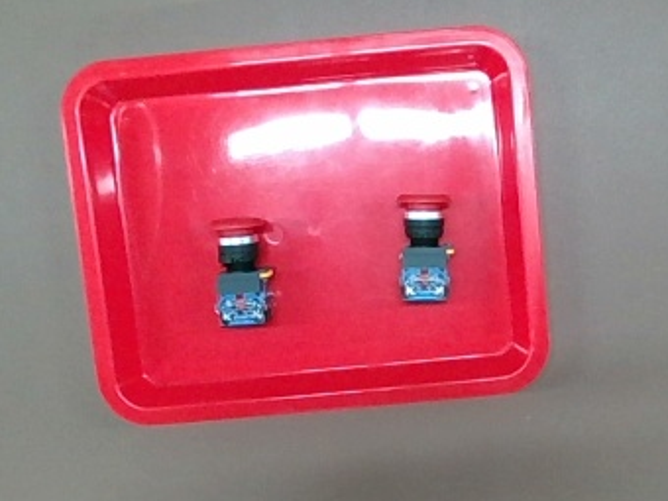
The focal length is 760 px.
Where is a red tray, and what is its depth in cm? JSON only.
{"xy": [309, 134], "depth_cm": 56.5}
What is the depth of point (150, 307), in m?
0.578
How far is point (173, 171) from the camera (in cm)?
56.7
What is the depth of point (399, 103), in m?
0.562
